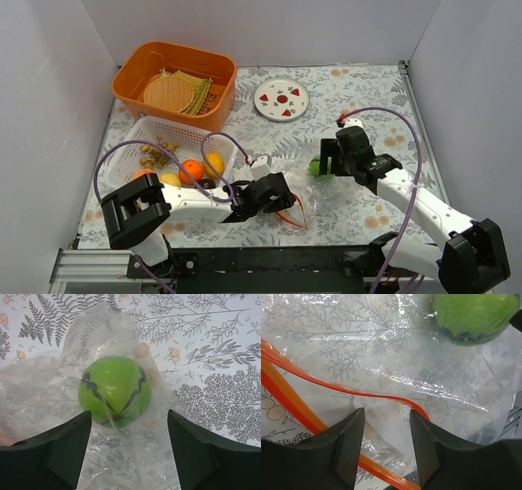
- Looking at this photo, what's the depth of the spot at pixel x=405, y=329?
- 17.9cm
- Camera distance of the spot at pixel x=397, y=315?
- 16.9cm
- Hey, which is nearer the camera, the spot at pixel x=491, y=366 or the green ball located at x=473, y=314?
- the green ball located at x=473, y=314
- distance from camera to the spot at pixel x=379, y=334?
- 16.2cm
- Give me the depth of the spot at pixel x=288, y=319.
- 11.6cm
